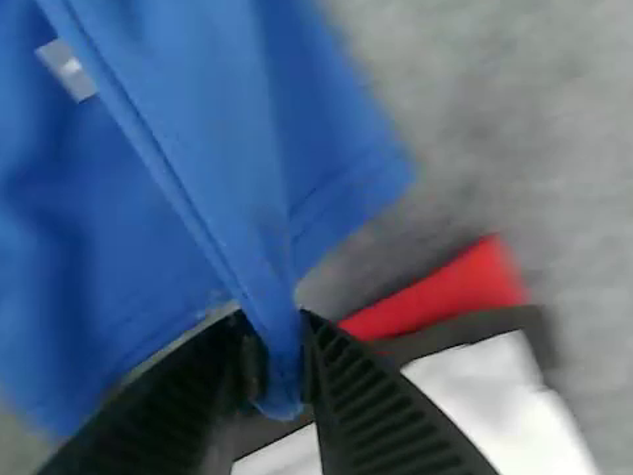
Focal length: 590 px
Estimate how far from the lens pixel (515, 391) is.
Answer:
Approximately 19.9 centimetres.
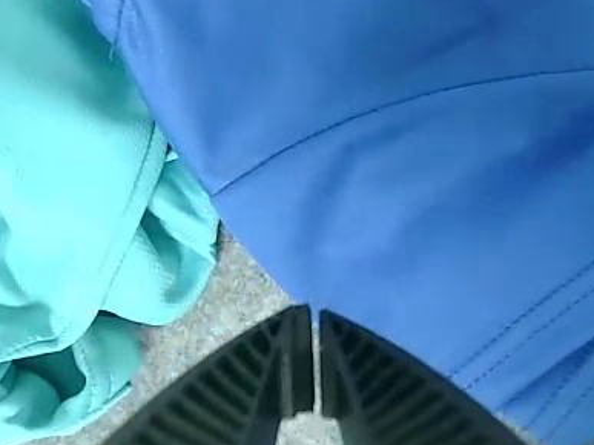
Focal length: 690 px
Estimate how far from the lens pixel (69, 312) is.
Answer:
Approximately 20.2 centimetres.
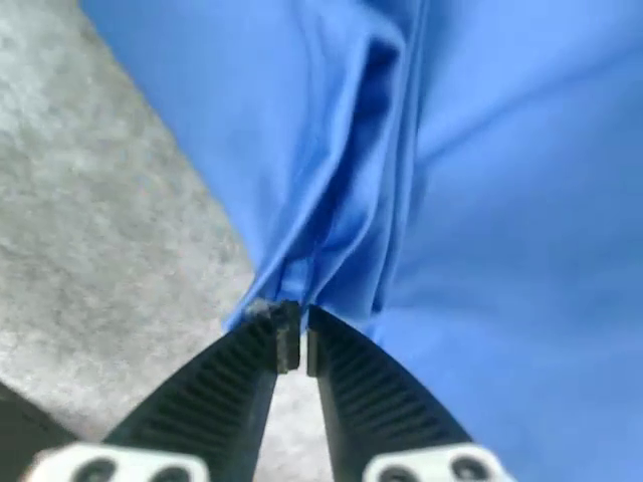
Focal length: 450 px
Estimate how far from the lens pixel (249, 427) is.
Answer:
Approximately 9.1 centimetres.
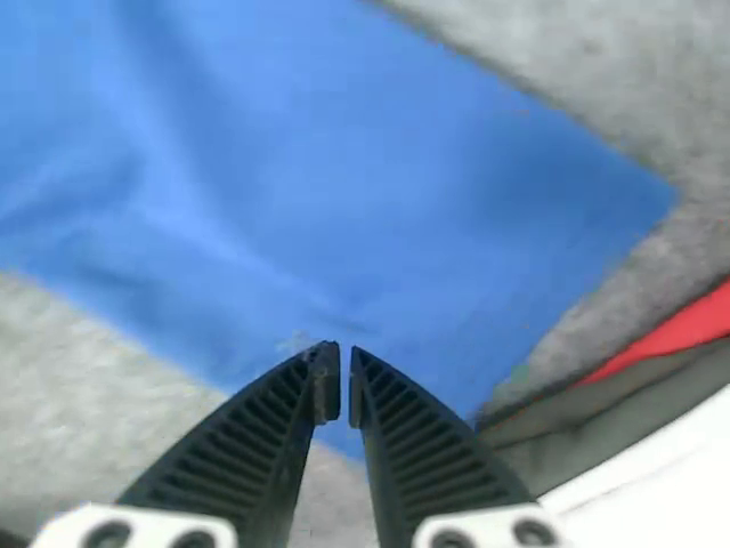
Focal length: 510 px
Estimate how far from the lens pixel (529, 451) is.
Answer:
Approximately 20.4 centimetres.
